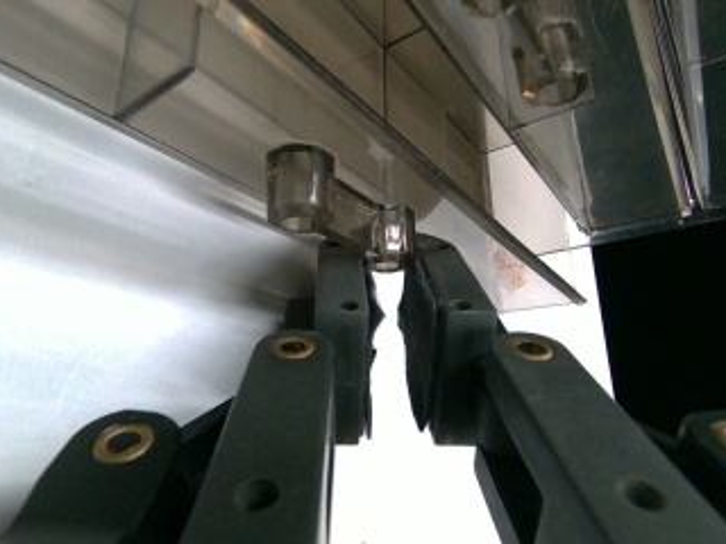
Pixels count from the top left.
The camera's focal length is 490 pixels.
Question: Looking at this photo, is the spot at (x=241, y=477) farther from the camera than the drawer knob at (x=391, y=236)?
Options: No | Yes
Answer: No

